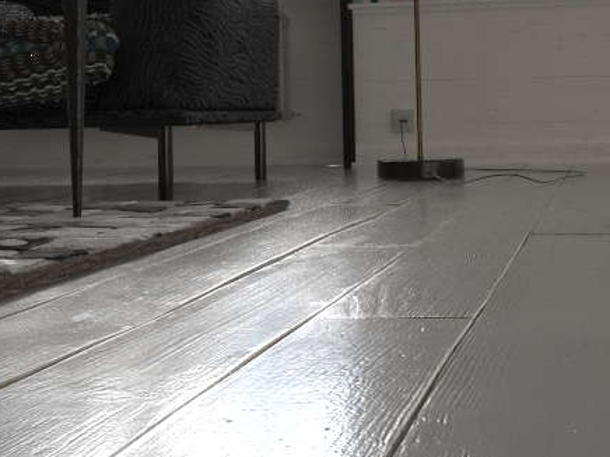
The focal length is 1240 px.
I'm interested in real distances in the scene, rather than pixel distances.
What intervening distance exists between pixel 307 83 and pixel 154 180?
3.89ft

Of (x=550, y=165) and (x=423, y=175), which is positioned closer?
(x=423, y=175)

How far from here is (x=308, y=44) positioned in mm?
4813

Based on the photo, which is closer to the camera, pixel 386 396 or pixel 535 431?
pixel 535 431

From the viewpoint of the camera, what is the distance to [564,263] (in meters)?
1.58

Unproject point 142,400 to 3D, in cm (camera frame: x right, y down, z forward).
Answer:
(-11, 12, 89)

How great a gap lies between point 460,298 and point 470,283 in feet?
0.37

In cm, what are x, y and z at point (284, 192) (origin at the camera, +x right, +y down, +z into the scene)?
(-5, -9, 318)

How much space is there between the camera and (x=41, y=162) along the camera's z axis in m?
5.11

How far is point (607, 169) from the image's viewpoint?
3.87 meters

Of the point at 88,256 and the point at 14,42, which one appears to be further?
the point at 14,42

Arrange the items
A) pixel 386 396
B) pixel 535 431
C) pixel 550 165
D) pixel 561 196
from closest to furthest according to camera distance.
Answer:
1. pixel 535 431
2. pixel 386 396
3. pixel 561 196
4. pixel 550 165

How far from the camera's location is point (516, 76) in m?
4.35

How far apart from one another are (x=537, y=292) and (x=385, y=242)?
573 mm

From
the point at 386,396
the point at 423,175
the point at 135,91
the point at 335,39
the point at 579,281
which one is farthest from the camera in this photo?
the point at 335,39

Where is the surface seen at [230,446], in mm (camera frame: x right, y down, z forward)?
(-44, 128, 768)

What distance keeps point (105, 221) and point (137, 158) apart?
2.87 meters

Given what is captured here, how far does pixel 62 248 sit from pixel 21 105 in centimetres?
136

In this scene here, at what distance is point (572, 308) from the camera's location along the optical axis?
1.26 meters

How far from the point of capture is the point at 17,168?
5128mm

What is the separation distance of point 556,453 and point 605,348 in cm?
32

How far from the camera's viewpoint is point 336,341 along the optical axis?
110 centimetres

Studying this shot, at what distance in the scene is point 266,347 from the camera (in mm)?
1082
